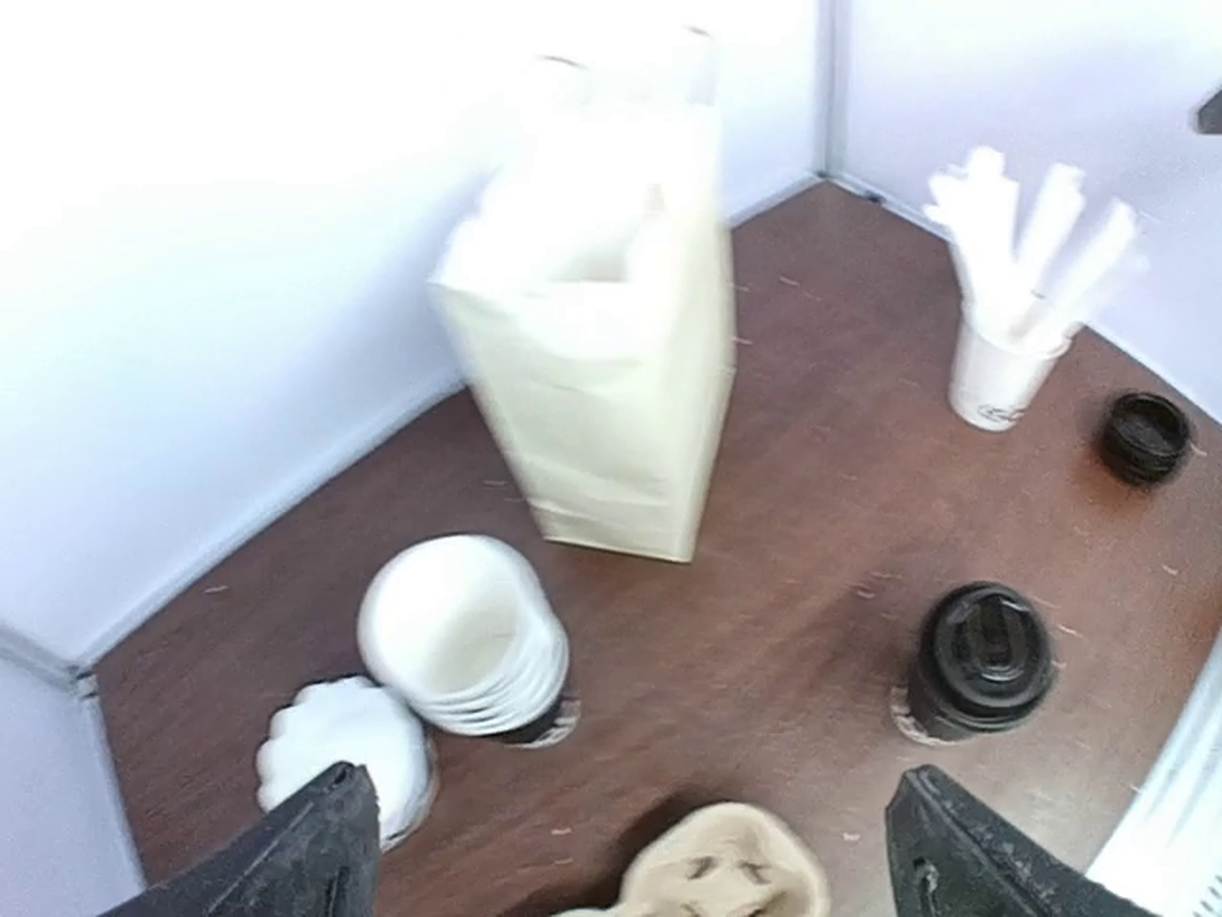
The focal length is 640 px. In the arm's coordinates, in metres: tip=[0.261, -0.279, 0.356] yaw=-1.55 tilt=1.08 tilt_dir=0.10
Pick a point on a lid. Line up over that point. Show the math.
Lid: pixel (986, 639)
Where the gripper would land: (705, 874)
Error right in the picture ≈ 0.166 m
Error up in the picture ≈ 0.106 m
Picture right, in the arm's axes = (cos(yaw), sin(yaw)) = (cos(-1.55), sin(-1.55)) = (0.021, -1.000)
Picture up, in the arm's axes = (-sin(yaw), cos(yaw)) = (1.000, 0.021)
Move = error right · picture right + error up · picture up = 0.166 · (0.021, -1.000) + 0.106 · (1.000, 0.021) = (0.109, -0.164) m
New position = tip + move = (0.261, -0.279) + (0.109, -0.164) = (0.370, -0.443) m
Length of the move = √(0.109² + (-0.164)²) = 0.197 m
Lined up before the move (within 0.02 m)? 0.197 ≥ 0.02, so no
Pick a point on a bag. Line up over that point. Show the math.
Bag: pixel (583, 287)
Where the gripper would land: (705, 874)
Error right in the picture ≈ -0.034 m
Error up in the picture ≈ 0.232 m
Picture right, in the arm's axes = (cos(yaw), sin(yaw)) = (cos(-1.55), sin(-1.55)) = (0.021, -1.000)
Picture up, in the arm's axes = (-sin(yaw), cos(yaw)) = (1.000, 0.021)
Move = error right · picture right + error up · picture up = -0.034 · (0.021, -1.000) + 0.232 · (1.000, 0.021) = (0.231, 0.039) m
New position = tip + move = (0.261, -0.279) + (0.231, 0.039) = (0.492, -0.240) m
Length of the move = √(0.231² + 0.039²) = 0.234 m
Lined up before the move (within 0.02 m)? 0.234 ≥ 0.02, so no
